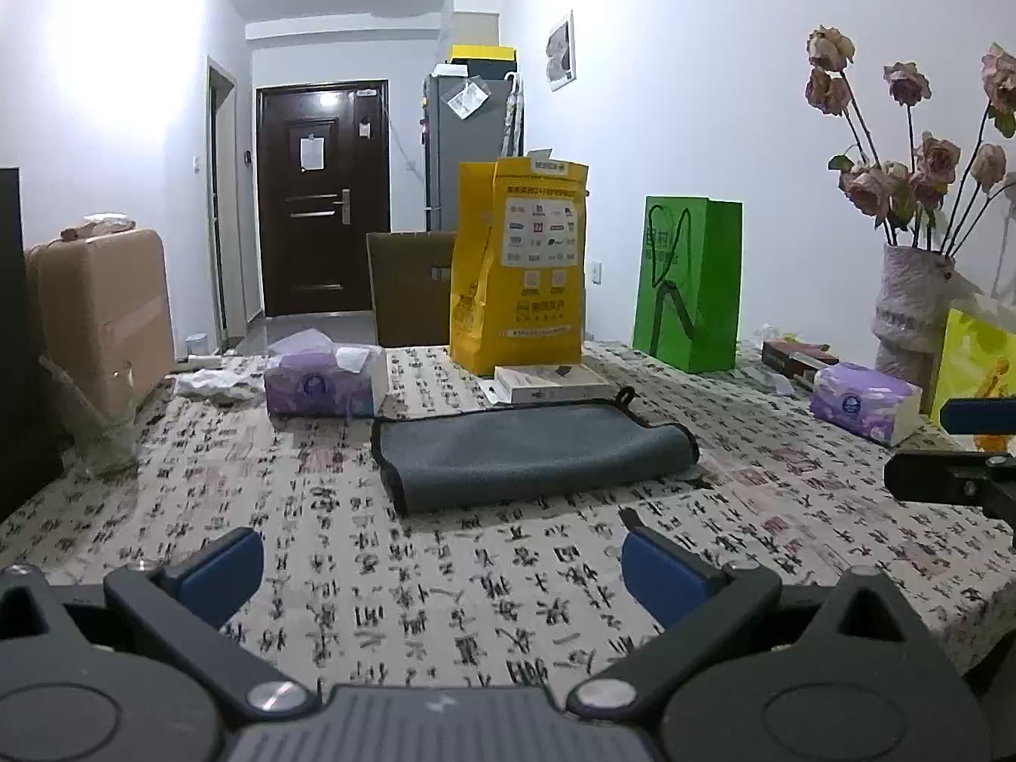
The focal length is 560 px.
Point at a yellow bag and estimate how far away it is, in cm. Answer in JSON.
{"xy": [520, 240], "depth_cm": 73.1}
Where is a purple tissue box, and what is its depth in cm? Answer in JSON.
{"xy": [859, 399], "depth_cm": 55.4}
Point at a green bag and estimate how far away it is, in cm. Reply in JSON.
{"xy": [687, 307], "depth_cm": 80.4}
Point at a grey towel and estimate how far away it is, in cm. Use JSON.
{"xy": [499, 454], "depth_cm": 51.9}
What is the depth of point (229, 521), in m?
0.438
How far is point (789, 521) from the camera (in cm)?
40.1
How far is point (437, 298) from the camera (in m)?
1.463
